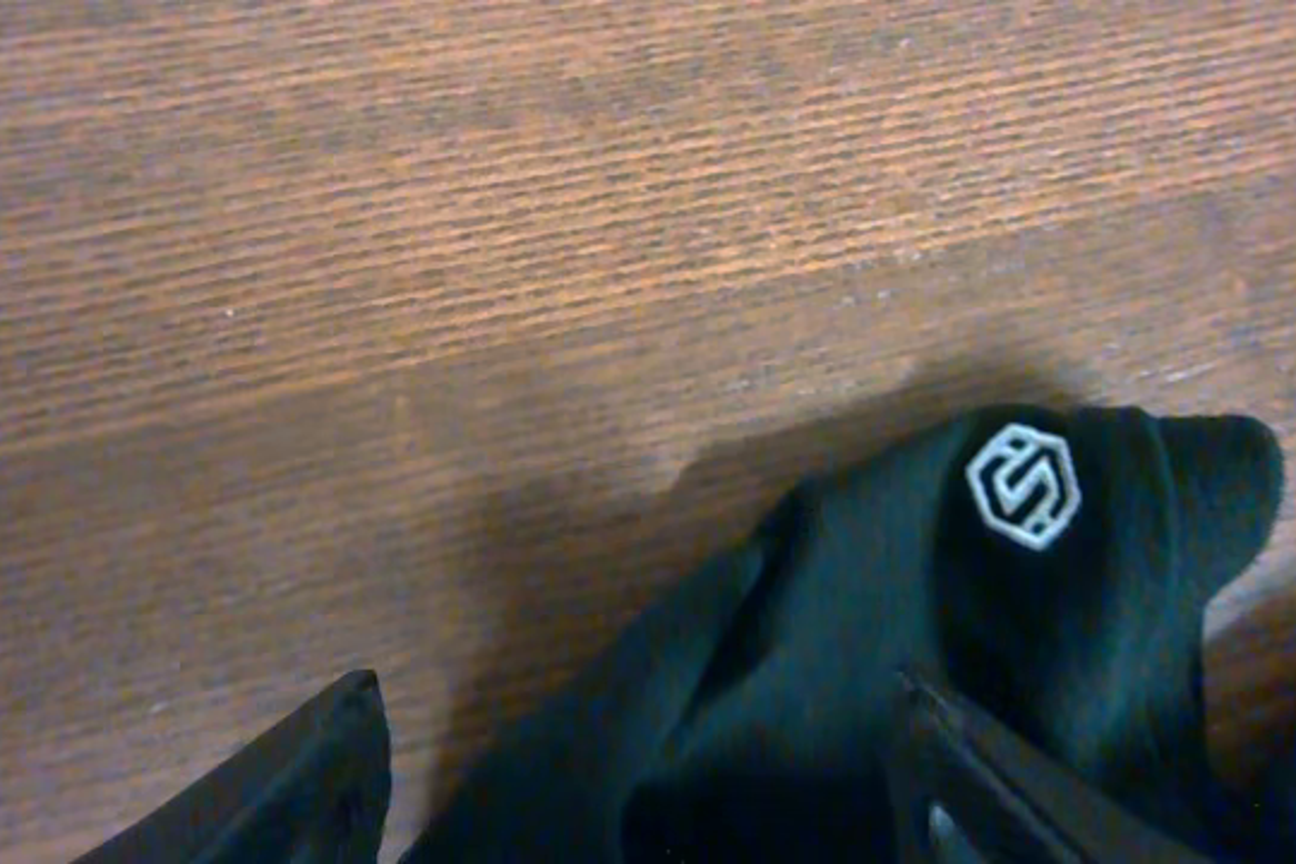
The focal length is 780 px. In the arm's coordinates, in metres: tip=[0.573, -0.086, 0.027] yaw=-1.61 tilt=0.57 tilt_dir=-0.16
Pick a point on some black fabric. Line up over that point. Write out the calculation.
Black fabric: at (702, 754)
Where the gripper would land: (625, 678)
Error right in the picture ~ 0.013 m
Error up in the picture ~ -0.013 m
Picture right, in the arm's axes = (cos(yaw), sin(yaw)) = (cos(-1.61), sin(-1.61)) = (-0.039, -0.999)
Picture up, in the arm's axes = (-sin(yaw), cos(yaw)) = (0.999, -0.039)
Move = error right * picture right + error up * picture up = 0.013 * (-0.039, -0.999) + (-0.013) * (0.999, -0.039) = (-0.013, -0.012) m
Target = tip + move = (0.573, -0.086) + (-0.013, -0.012) = (0.560, -0.098) m
Length of the move = sqrt((-0.013)**2 + (-0.012)**2) = 0.018 m
Lined up before the move (within 0.02 m)? 0.018 < 0.02, so yes
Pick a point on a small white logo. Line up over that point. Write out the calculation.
Small white logo: at (1021, 481)
Where the gripper would land: (625, 678)
Error right in the picture ~ 0.062 m
Error up in the picture ~ 0.030 m
Picture right, in the arm's axes = (cos(yaw), sin(yaw)) = (cos(-1.61), sin(-1.61)) = (-0.039, -0.999)
Picture up, in the arm's axes = (-sin(yaw), cos(yaw)) = (0.999, -0.039)
Move = error right * picture right + error up * picture up = 0.062 * (-0.039, -0.999) + 0.030 * (0.999, -0.039) = (0.028, -0.063) m
Target = tip + move = (0.573, -0.086) + (0.028, -0.063) = (0.601, -0.149) m
Length of the move = sqrt(0.028**2 + (-0.063)**2) = 0.069 m
Lined up before the move (within 0.02 m)? 0.069 >= 0.02, so no
